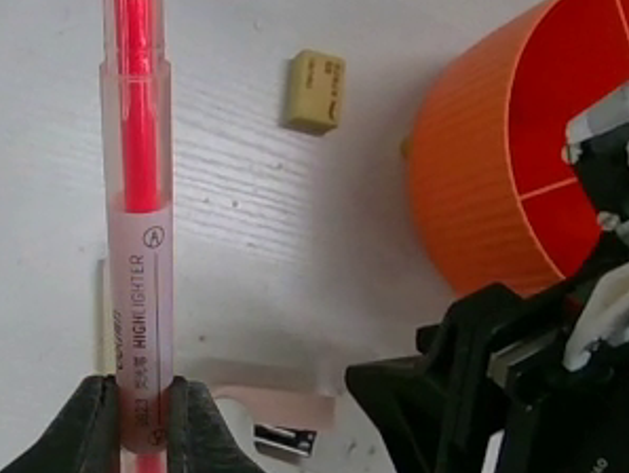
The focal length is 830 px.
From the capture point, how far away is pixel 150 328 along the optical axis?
13.1 cm

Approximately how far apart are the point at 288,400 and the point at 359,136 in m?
0.134

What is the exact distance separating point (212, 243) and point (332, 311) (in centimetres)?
6.6

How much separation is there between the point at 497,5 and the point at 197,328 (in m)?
0.231

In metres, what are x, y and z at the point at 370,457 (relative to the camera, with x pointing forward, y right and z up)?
(0.389, 0.026, -0.104)

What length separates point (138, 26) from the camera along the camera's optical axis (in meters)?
0.115

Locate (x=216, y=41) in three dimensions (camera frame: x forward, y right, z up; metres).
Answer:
(0.383, -0.046, 0.089)

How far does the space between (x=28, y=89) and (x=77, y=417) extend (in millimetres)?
261

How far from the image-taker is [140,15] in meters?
0.115

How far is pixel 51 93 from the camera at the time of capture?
34.8cm

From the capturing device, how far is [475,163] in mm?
341

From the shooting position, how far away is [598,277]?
0.811 feet

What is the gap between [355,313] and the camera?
39.5 centimetres

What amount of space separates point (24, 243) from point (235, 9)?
0.147 metres

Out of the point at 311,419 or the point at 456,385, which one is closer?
the point at 456,385

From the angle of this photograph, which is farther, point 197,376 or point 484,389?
point 197,376

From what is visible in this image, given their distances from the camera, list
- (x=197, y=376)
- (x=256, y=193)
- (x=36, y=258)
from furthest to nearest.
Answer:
1. (x=256, y=193)
2. (x=197, y=376)
3. (x=36, y=258)

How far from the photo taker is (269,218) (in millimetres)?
383

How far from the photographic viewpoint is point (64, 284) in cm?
33.9

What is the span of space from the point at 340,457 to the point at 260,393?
6.2 cm

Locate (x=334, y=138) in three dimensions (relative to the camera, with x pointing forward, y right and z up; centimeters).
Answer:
(40.2, 0.8, 4.6)

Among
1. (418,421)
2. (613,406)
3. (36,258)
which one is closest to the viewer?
(613,406)
